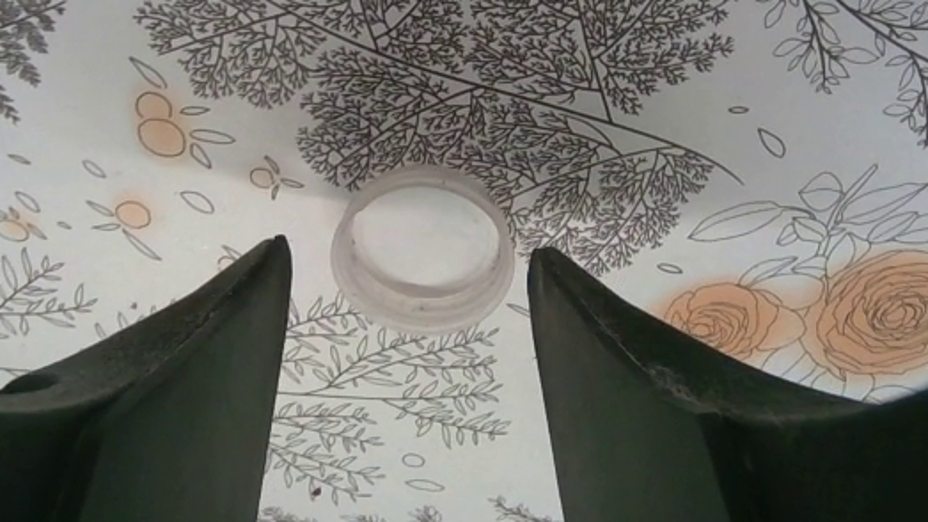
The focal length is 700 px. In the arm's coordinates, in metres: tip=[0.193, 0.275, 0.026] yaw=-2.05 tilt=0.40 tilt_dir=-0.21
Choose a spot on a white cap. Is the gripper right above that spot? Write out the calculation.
White cap: pixel (424, 242)
Where the gripper would land: (417, 215)
Gap right in the image: about 0.002 m
Gap up in the image: about -0.008 m
Image right, in the arm's axes = (cos(yaw), sin(yaw)) = (cos(-2.05), sin(-2.05)) = (-0.461, -0.887)
Image up, in the arm's axes = (-sin(yaw), cos(yaw)) = (0.887, -0.461)
Move = gap right * image right + gap up * image up = 0.002 * (-0.461, -0.887) + (-0.008) * (0.887, -0.461) = (-0.008, 0.002) m
Goal = tip + move = (0.193, 0.275) + (-0.008, 0.002) = (0.185, 0.277) m
Length of the move = sqrt((-0.008)^2 + 0.002^2) = 0.008 m
Lined up (within 0.02 m)? 0.008 < 0.02, so yes
